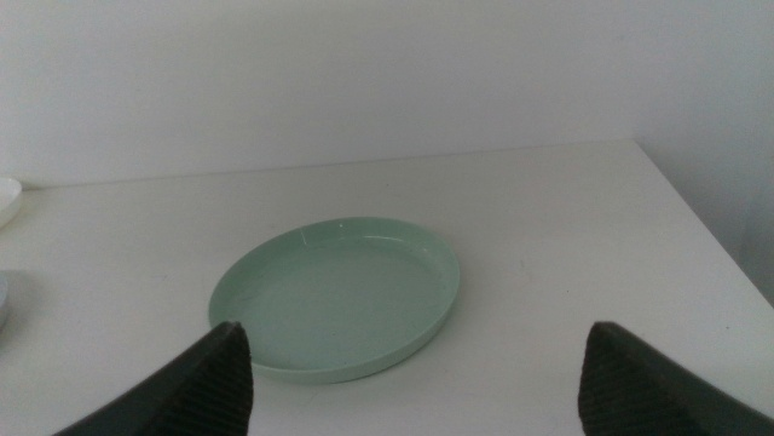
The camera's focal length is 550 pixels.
left or right the mint green bowl @ (339,297): Left
axial distance tip to the mint green bowl @ (339,297): 264 millimeters
